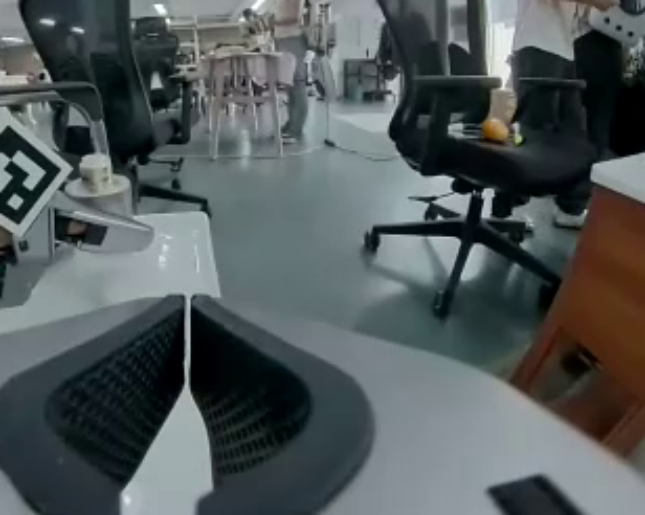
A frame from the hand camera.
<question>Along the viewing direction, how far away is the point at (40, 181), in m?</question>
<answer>0.14</answer>
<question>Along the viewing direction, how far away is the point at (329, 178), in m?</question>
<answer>1.82</answer>
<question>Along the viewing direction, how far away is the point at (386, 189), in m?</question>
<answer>1.74</answer>
